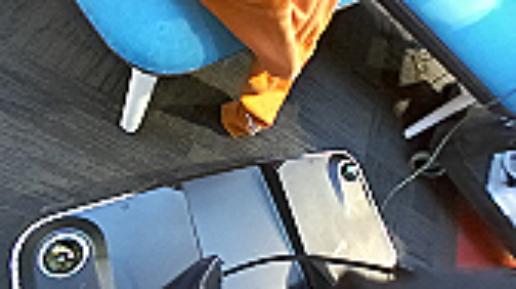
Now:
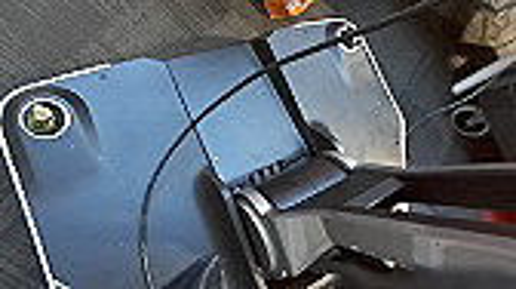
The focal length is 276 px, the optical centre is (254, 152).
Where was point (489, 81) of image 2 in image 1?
[435, 127]
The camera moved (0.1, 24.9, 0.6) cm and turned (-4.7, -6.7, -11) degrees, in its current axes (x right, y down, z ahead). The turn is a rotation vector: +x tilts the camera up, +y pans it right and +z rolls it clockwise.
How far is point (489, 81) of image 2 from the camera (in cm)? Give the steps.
In image 1: (435, 127)
Lens distortion: small
Corrected for the turn = (435, 127) rotated by (4.7, 6.7, 11) degrees = (490, 143)
Parallax in y = 143 - 81 = 62 px
Pixels from centre = 143 - 152 = -9 px
Depth = (focal length × move down - pixels from centre × move ahead) / parallax = (276 × 24.9 - (-9) × 0.6) / 62 = (6872.4 - (-5.4)) / 62 = 6877.8 / 62 = 110.9 cm
